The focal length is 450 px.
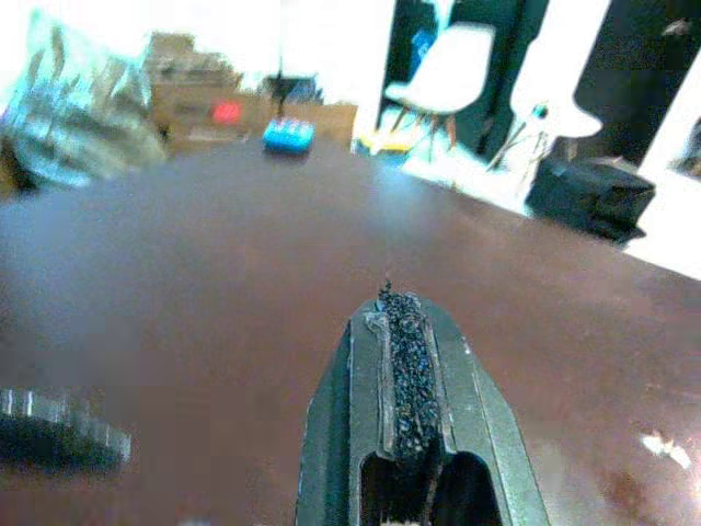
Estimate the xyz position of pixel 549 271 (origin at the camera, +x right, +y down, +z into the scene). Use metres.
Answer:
(0.191, 0.012, 0.428)

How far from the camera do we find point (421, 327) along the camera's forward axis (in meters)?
0.088

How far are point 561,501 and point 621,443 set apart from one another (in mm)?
66

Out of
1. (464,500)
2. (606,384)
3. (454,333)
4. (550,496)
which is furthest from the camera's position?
(606,384)

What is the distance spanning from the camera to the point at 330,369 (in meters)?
0.083

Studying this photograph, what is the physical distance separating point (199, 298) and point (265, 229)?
0.124 meters

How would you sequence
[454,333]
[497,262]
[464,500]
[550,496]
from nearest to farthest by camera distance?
[464,500] → [454,333] → [550,496] → [497,262]

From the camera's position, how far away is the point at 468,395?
0.074 metres

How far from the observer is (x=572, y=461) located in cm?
25.1

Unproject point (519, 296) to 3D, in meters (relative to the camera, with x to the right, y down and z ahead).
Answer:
(0.147, 0.033, 0.387)

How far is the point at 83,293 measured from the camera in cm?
33.1

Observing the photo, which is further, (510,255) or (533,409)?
(510,255)

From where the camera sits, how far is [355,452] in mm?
64

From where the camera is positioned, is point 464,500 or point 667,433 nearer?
point 464,500

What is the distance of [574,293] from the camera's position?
1.315ft

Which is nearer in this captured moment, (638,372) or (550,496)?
(550,496)

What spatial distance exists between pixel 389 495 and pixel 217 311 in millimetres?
281

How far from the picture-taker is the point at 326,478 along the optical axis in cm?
6.4

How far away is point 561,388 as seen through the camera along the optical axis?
299 mm

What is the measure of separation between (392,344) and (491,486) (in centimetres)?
2.8

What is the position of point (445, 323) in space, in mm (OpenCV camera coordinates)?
(19, 13, 90)
